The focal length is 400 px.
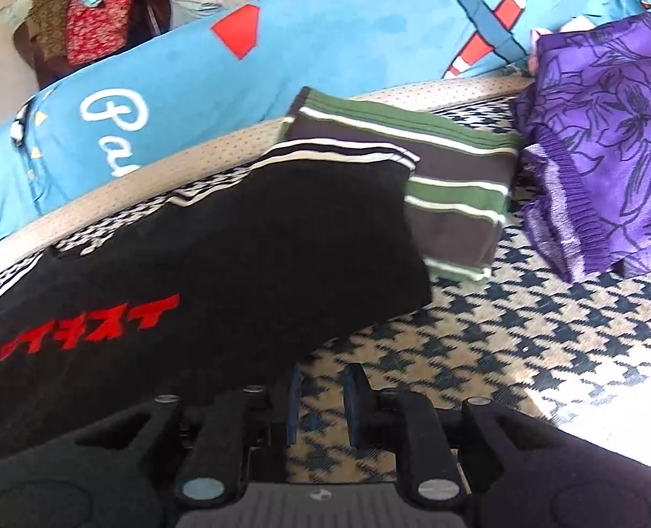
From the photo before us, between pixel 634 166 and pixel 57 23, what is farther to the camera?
pixel 57 23

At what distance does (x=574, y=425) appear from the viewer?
15.5cm

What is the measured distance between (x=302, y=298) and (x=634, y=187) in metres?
0.223

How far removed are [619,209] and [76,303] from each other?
426 mm

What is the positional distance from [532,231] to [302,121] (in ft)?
0.685

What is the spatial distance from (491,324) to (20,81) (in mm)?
1738

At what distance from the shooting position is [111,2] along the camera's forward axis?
2.910 feet

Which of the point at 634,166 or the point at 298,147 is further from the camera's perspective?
the point at 298,147

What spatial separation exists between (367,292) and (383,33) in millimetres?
331

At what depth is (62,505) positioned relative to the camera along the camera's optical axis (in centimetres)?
4.3

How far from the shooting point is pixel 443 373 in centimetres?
20.1

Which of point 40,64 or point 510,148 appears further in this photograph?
point 40,64

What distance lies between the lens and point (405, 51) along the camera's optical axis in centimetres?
41.1

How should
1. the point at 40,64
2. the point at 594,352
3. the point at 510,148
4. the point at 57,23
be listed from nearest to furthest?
the point at 594,352, the point at 510,148, the point at 57,23, the point at 40,64

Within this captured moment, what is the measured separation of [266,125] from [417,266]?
265mm

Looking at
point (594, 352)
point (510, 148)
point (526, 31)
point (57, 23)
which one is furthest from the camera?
point (57, 23)

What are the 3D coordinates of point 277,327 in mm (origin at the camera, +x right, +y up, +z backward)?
(-29, -38, -241)

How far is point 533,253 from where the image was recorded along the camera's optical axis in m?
0.239

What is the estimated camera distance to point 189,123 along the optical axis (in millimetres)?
416

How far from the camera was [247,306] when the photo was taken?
0.843 ft

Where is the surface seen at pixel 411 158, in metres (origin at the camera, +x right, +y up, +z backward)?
(0.061, 0.076, -0.275)

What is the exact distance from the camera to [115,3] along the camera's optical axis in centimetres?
87.8

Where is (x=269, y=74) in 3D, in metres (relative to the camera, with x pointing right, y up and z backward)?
(-0.061, 0.211, -0.407)
